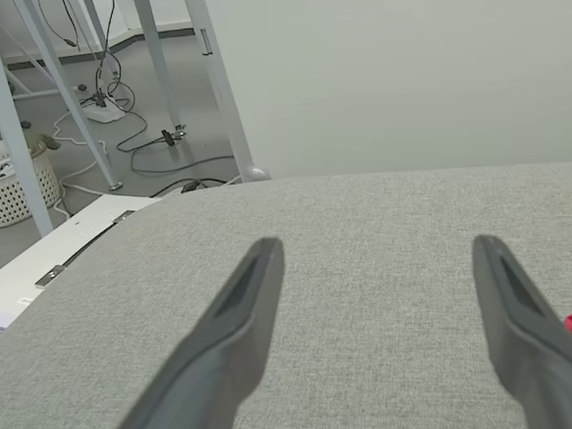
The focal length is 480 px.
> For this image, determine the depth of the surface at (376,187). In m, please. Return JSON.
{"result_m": 0.414}
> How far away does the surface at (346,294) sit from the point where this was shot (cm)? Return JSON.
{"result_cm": 29.8}
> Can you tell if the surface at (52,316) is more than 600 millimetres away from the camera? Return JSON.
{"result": false}
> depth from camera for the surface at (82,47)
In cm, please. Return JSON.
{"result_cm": 294.7}
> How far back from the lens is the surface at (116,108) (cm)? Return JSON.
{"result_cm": 203.8}
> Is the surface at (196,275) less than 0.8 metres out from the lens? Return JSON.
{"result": true}
